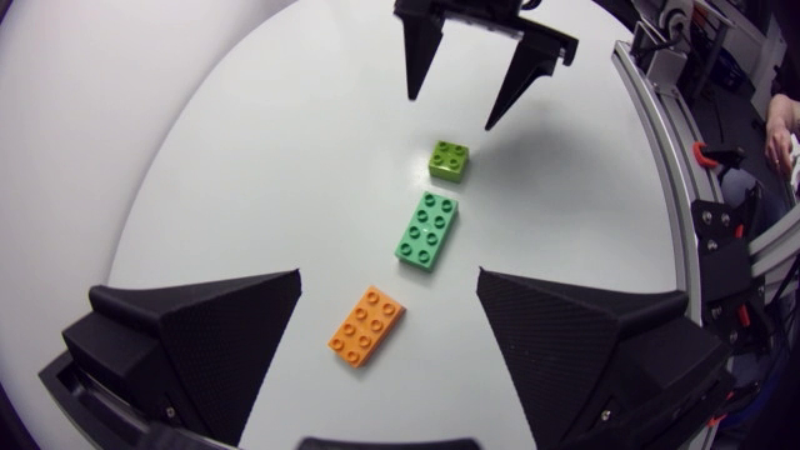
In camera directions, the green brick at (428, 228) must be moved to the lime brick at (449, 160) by 0.024 meters right, 0.060 meters up and 0.023 meters forward.
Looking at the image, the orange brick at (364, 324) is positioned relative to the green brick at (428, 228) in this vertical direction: down.
